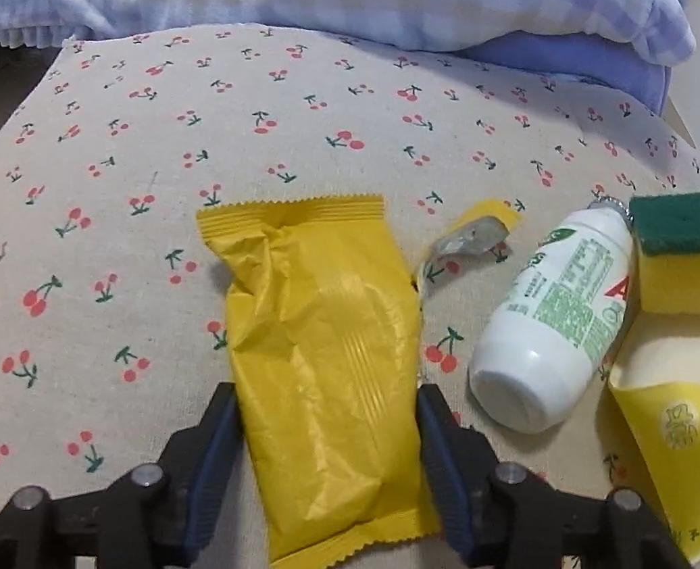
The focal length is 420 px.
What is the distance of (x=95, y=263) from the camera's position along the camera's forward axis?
0.449 ft

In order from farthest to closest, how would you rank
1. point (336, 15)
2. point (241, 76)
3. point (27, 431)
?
point (336, 15) → point (241, 76) → point (27, 431)

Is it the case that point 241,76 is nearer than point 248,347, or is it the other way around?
point 248,347

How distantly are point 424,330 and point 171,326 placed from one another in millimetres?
87

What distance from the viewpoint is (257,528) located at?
10.2 centimetres

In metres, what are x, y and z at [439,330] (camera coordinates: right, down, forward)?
(0.032, 0.016, 0.146)

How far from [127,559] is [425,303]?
4.95 inches

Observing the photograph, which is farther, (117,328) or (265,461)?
(117,328)

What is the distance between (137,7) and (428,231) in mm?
361

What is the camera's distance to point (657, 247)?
0.396 ft

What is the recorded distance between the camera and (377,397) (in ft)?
0.37

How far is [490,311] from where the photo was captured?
0.506ft

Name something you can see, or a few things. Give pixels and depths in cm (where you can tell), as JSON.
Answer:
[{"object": "yellow-green sponge", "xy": [698, 251]}, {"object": "yellow snack wrapper", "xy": [320, 359], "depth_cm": 11.9}, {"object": "crushed yellow paper cup", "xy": [695, 420]}, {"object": "torn wrapper scrap", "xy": [469, 238], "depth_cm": 15.3}, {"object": "white bottle", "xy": [553, 319], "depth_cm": 12.6}, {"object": "cherry-print cloth", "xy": [107, 244], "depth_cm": 14.2}]

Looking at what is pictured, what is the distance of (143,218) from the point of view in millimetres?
150

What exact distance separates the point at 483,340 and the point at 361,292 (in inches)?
1.66

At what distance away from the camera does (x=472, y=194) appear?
187mm

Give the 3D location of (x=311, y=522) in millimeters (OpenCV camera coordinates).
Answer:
(-9, 62, 95)

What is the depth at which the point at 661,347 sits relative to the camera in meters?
0.12
